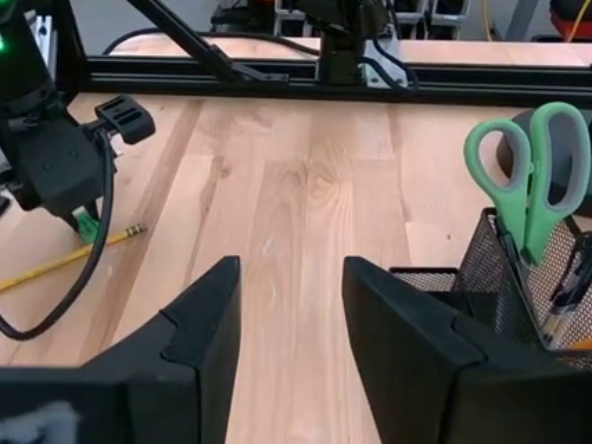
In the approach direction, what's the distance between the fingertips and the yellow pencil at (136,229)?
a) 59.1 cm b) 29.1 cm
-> b
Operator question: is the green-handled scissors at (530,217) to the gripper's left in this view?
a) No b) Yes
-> a
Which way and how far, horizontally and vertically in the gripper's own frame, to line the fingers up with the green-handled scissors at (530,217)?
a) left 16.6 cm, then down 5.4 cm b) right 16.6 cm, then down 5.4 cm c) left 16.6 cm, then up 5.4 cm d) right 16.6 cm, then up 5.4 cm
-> b
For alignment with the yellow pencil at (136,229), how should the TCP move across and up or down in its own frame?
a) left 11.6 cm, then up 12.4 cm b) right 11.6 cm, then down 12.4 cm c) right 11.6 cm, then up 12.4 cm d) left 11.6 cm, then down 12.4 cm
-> d
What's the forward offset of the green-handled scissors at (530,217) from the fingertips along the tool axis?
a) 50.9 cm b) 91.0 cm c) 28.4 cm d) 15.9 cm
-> d
